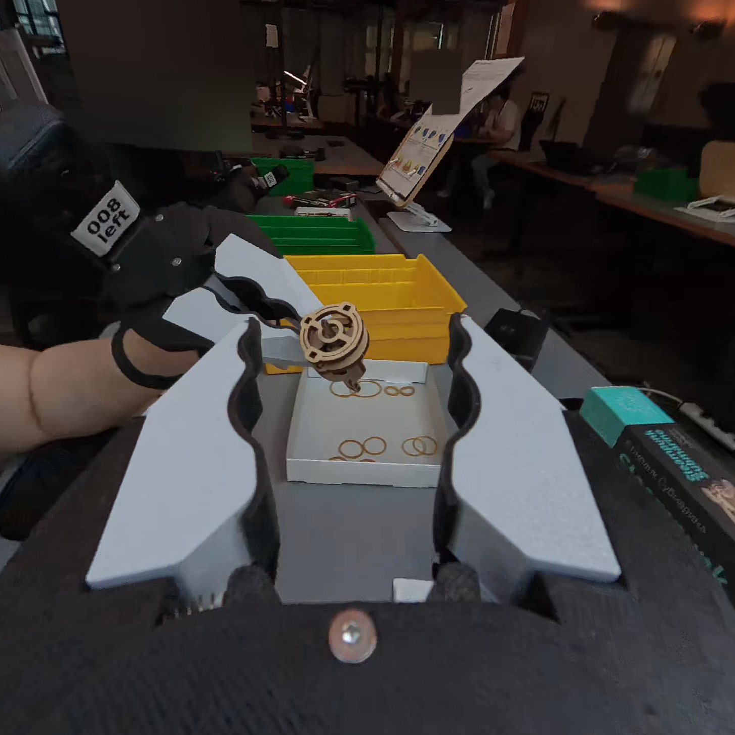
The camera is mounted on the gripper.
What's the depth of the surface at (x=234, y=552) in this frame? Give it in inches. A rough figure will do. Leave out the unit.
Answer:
3
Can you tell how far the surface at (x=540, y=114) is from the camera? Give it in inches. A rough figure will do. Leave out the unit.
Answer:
170
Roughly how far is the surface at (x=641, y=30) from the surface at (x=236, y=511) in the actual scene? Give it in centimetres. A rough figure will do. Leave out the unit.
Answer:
672
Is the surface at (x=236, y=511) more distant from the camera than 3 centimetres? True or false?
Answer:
true
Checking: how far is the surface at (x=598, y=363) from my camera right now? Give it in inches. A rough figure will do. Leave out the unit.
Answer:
82
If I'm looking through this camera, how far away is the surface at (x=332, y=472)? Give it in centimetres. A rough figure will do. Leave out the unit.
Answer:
42
